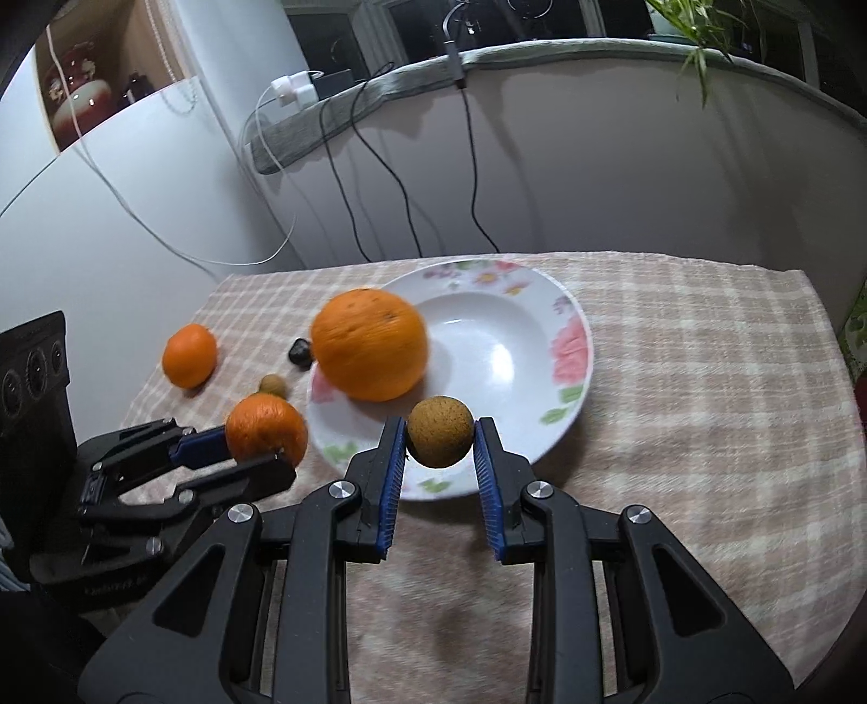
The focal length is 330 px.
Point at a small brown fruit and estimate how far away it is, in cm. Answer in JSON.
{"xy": [440, 421], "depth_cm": 11.3}
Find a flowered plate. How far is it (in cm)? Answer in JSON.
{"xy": [510, 336], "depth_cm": 22.0}
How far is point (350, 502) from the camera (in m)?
0.075
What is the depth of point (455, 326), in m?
0.244
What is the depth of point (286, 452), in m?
0.127
